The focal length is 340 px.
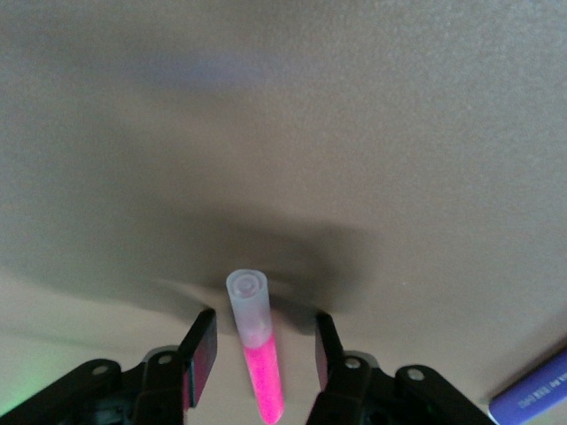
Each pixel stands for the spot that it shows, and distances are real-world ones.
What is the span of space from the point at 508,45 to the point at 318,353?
0.413 ft

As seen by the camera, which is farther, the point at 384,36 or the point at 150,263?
the point at 150,263

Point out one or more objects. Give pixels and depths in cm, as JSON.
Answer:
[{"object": "pink marker", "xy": [260, 355], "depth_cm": 15.2}]

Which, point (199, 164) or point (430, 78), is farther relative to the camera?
point (199, 164)

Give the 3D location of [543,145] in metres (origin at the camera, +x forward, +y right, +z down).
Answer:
(0.090, 0.068, -0.019)

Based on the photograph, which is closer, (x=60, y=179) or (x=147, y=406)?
(x=147, y=406)

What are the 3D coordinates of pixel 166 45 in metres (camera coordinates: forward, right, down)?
(0.079, -0.028, -0.040)

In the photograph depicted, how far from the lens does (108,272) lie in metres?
0.138

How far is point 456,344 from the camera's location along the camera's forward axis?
15.8 cm

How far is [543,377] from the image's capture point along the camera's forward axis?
162 millimetres

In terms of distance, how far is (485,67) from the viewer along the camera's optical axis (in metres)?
0.078

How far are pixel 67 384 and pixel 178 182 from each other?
6.8 cm

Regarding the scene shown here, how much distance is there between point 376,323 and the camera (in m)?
0.151

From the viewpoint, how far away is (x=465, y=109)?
3.34 inches

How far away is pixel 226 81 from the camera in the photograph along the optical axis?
0.084m

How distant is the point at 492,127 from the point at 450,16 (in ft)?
0.101

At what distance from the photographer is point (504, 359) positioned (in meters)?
0.164

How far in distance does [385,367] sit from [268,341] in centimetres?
7.0
